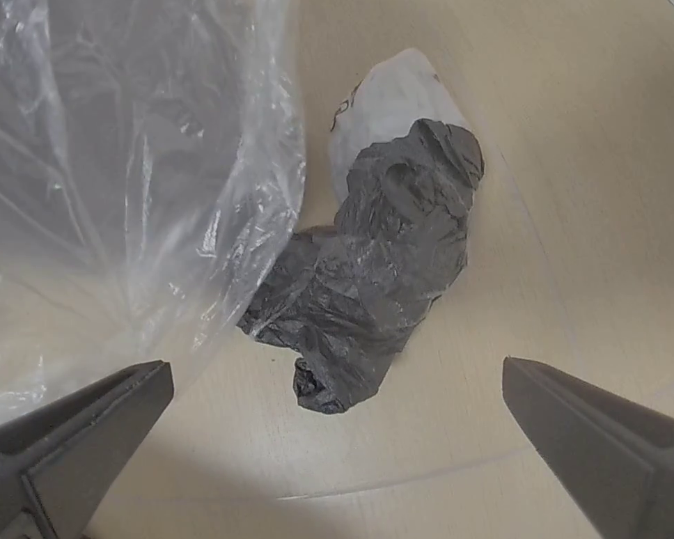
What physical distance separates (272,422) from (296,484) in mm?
41

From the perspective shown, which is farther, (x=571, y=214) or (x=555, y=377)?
(x=571, y=214)

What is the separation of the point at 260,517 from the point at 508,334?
0.621ft

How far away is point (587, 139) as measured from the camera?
0.707 ft

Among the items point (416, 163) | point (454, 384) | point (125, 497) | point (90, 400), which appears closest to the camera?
point (90, 400)

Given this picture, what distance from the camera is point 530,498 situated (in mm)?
184

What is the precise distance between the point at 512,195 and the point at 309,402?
175mm

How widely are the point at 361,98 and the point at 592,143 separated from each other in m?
0.176

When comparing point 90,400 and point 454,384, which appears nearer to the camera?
point 90,400

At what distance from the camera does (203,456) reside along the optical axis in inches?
8.96

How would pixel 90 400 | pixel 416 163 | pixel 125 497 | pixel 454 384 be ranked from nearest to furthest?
pixel 90 400 < pixel 416 163 < pixel 454 384 < pixel 125 497

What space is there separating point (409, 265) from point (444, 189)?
3.8cm

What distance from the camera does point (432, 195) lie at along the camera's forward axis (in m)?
0.152

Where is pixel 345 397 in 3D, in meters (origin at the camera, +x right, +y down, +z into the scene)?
(0.004, 0.060, 0.170)

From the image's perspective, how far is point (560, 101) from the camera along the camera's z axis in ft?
0.736

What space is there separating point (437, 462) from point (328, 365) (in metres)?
0.096

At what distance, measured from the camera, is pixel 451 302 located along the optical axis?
21.7 cm

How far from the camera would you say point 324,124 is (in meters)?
0.260

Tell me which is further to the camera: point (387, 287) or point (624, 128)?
point (624, 128)

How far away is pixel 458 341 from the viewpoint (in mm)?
212

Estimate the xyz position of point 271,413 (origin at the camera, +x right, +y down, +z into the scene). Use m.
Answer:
(-0.040, 0.092, 0.225)

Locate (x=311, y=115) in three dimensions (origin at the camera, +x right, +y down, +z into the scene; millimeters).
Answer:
(-20, -120, 265)

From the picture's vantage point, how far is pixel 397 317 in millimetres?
172
